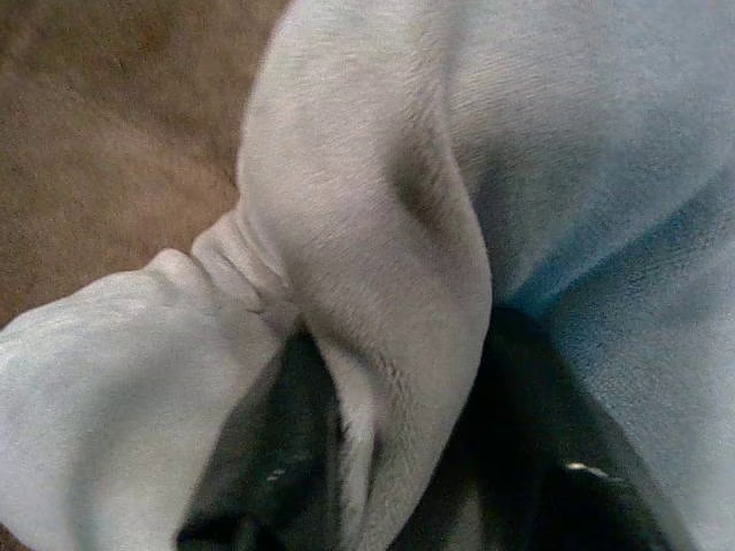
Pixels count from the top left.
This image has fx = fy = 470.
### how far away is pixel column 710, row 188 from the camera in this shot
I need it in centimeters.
7.8 centimetres

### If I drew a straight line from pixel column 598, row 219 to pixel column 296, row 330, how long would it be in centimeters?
5.1 centimetres

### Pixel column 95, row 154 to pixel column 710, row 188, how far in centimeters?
25.0 centimetres

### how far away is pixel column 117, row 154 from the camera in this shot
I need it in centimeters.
23.5 centimetres

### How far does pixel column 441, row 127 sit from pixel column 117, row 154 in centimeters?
22.3 centimetres

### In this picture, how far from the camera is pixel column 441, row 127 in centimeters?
6.4 centimetres

